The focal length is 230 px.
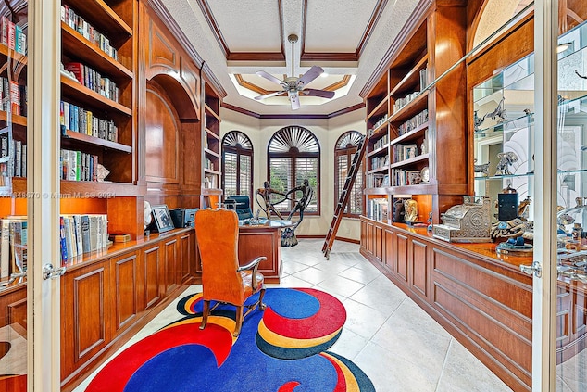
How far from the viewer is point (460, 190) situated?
2.69 metres

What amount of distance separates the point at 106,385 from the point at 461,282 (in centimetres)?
294

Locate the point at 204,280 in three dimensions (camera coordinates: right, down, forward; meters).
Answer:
(-0.91, 0.86, 2.34)

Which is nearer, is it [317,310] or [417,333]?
[417,333]

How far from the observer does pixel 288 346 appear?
2041 mm

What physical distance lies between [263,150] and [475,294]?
6.03 m

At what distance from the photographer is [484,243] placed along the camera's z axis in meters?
2.24

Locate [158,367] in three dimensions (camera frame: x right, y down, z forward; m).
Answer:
(-1.04, 1.32, 1.77)

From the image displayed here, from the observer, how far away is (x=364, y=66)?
4.13m

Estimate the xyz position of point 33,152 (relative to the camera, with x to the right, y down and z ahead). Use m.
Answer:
(-1.23, -0.21, 1.09)

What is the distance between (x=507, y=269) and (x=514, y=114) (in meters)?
1.65

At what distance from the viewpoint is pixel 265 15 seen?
3227 mm

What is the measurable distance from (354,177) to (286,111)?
2955 mm

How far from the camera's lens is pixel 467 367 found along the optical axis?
1.79m

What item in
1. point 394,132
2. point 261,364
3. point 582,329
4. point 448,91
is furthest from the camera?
point 394,132

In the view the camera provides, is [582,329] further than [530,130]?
No

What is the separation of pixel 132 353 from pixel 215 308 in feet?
2.67

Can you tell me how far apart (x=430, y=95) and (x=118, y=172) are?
11.9 ft

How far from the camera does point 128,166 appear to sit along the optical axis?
235 cm

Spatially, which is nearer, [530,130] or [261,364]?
[261,364]

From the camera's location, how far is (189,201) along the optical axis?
389 cm

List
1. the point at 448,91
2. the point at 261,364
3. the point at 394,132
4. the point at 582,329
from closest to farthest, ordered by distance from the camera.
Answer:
the point at 582,329 → the point at 261,364 → the point at 448,91 → the point at 394,132

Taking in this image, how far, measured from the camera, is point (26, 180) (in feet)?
3.62
